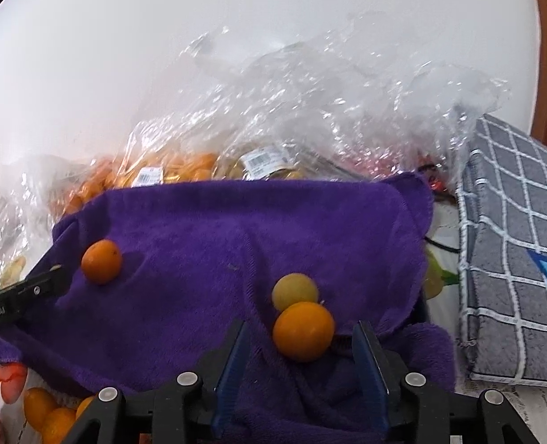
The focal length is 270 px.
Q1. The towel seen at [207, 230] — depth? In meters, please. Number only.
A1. 0.25

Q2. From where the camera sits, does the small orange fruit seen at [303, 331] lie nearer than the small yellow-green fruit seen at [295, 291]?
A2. Yes

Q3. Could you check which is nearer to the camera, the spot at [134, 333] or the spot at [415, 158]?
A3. spot at [134, 333]

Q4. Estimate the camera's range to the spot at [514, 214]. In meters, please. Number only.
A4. 0.17

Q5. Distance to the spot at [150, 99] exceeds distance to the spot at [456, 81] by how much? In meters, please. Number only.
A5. 0.15

